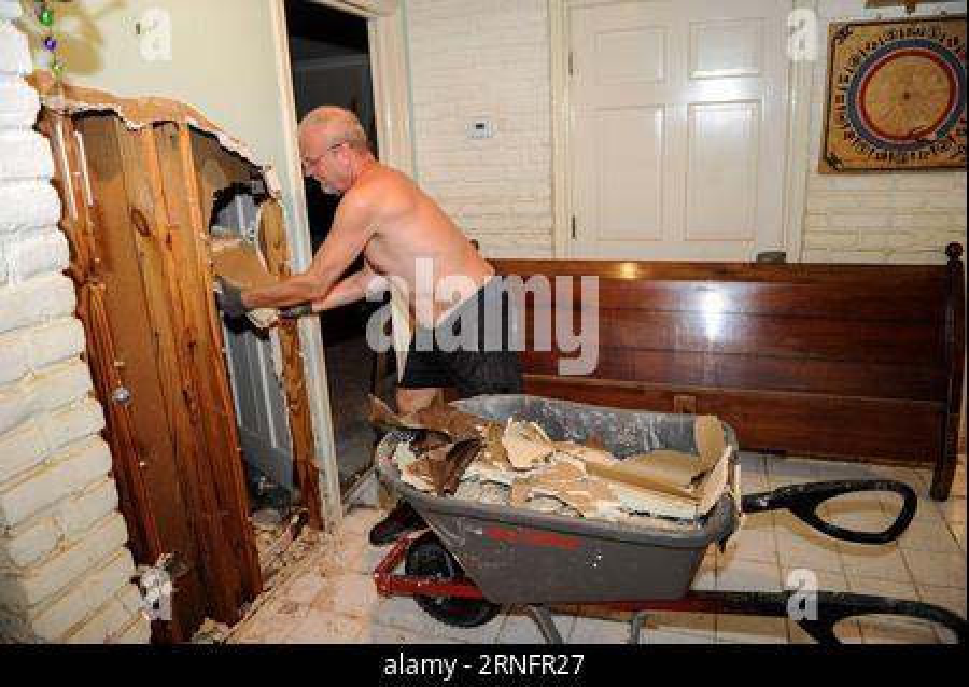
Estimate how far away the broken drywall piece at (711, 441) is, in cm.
187.2
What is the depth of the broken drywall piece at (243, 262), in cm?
251.8
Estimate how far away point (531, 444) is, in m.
1.93
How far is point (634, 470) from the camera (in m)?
1.79
